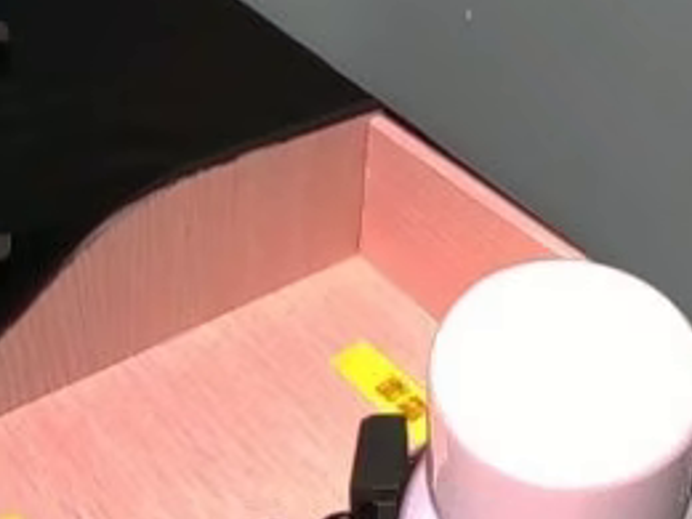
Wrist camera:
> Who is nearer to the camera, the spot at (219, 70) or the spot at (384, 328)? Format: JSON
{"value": "spot at (384, 328)"}
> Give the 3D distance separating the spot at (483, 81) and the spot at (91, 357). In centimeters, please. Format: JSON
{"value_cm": 29.0}
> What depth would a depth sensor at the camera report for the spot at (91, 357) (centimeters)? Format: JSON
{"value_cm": 30.3}
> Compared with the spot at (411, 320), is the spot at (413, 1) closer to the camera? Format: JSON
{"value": false}
